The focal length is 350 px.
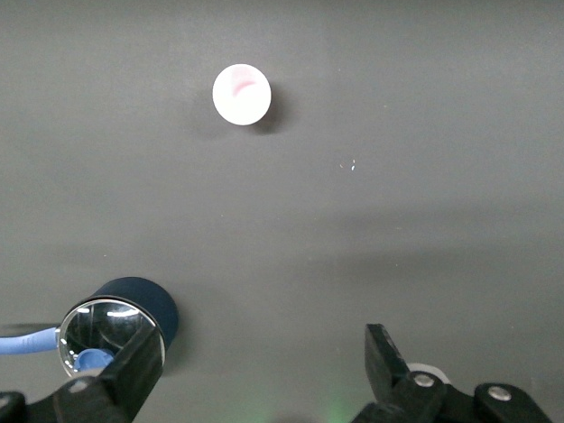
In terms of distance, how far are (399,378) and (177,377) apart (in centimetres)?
65.1

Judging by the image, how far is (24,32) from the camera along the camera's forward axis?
52.7 centimetres

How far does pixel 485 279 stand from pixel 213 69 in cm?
56.3

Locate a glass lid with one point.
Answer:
(120,320)

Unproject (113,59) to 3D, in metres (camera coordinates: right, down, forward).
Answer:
(-0.255, -0.230, 0.530)

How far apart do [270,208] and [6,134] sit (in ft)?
1.439

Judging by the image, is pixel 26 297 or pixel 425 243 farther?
pixel 26 297

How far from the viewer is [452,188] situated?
0.556 metres

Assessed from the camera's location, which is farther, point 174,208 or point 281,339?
point 281,339

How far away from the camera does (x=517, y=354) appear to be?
0.620 metres

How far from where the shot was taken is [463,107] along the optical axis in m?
0.526

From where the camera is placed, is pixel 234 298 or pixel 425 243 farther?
pixel 234 298

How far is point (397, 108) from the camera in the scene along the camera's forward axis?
20.90 inches

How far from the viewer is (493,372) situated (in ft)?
2.066

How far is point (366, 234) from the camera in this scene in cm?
58.0

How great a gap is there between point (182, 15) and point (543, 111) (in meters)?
0.559

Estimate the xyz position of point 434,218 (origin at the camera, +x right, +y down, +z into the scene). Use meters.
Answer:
(0.250, 0.012, 0.568)

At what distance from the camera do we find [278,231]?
1.916 feet
